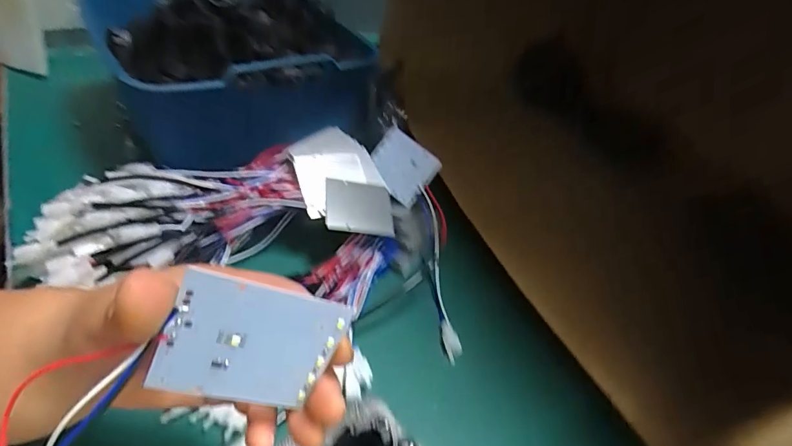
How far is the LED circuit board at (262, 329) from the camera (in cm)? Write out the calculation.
Opposite edges: (163, 325), (328, 366)
Actual size: about 7.2 cm
Size in the image = sqrt((328 - 163)^2 + (366 - 325)^2) = 170 px
Focal length: about 450 px
Depth = focal length * actual size / size in the image = 450 * 7.2 / 170 = 19.1 cm
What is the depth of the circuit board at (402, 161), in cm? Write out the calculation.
Opposite edges: (377, 144), (428, 184)
Actual size: about 7.3 cm
Size in the image = sqrt((428 - 377)^2 + (184 - 144)^2) = 65 px
Depth = focal length * actual size / size in the image = 450 * 7.3 / 65 = 50.5 cm
